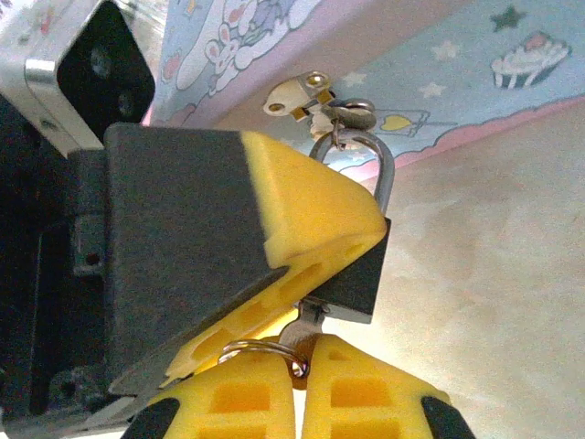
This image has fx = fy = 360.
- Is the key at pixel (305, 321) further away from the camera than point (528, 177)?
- No.
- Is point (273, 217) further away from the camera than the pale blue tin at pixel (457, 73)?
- No.
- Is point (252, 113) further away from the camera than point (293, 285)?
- Yes.
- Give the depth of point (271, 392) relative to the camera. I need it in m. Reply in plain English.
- The camera's distance to point (271, 392) comes out to 0.066m.
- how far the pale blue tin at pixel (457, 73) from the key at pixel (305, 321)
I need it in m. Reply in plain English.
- The pale blue tin at pixel (457, 73) and the key at pixel (305, 321) are 0.074m apart.
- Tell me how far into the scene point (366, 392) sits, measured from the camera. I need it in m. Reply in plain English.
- The range from the camera to point (366, 392) is 0.070m.
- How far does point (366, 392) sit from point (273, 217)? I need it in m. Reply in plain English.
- Measured in 3D, the distance from point (273, 217) to point (366, 392) is 0.039m.
